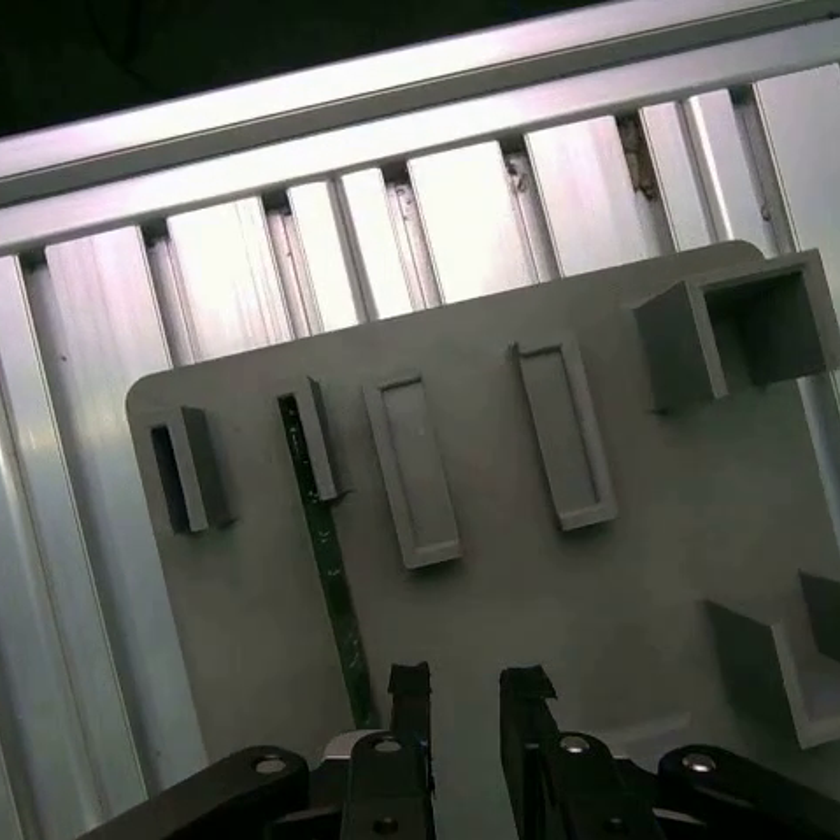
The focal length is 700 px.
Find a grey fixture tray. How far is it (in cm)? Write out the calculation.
Position in the image: (505, 504)
Edge pixels: (188, 668), (831, 528)
Size in pixels = sqrt((831 - 188)^2 + (668 - 528)^2) = 658 px
Real size ≈ 20.5 cm
Distance = focal length * real size / size in pixels = 700 * 20.5 / 658 = 21.8 cm
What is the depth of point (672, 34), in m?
0.230
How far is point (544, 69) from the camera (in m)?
0.229
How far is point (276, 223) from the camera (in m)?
0.228
